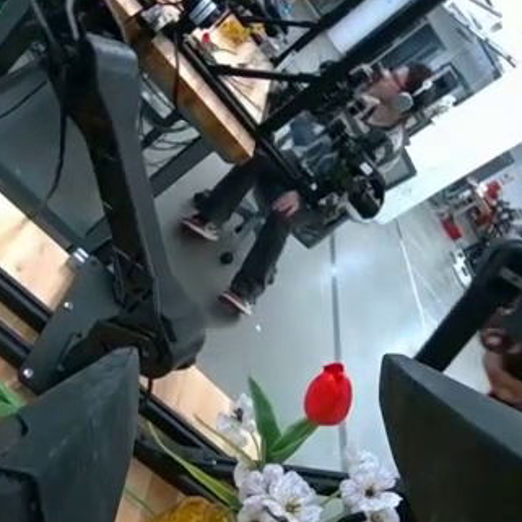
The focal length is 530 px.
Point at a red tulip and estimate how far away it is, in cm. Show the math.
Location: (327, 394)
Opposite edges: (328, 363), (328, 425)
Span in the image = 425 - 363 = 62 px
Real span ≈ 4.1 cm
Distance from the camera = focal length × real span / span in the image = 530 × 4.1 / 62 = 35.0 cm
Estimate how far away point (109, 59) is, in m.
0.46
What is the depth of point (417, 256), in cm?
534.2
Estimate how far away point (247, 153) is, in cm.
139.0
